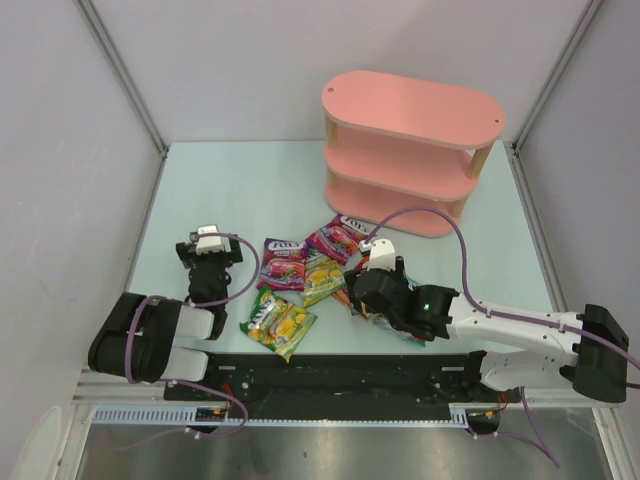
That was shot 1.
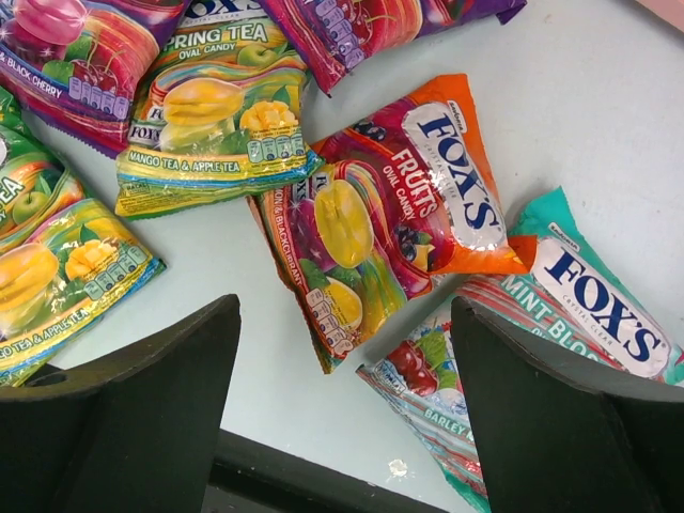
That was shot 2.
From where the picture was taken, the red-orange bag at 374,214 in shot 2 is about 228 mm away.
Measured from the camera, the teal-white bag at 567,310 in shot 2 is 233 mm away.
